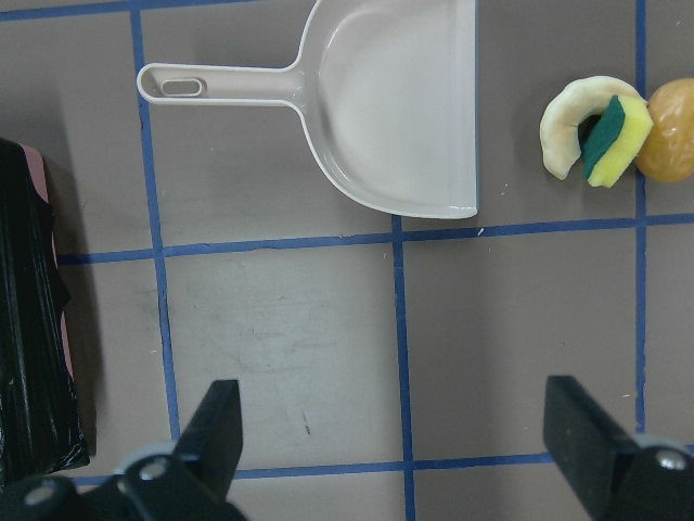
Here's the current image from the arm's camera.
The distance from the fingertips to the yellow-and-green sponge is 370 millimetres.
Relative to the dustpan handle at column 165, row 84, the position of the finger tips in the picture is lower.
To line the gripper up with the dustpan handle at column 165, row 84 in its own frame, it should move 173 millimetres to the left and 125 millimetres up.
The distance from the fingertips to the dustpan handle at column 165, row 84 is 353 millimetres.
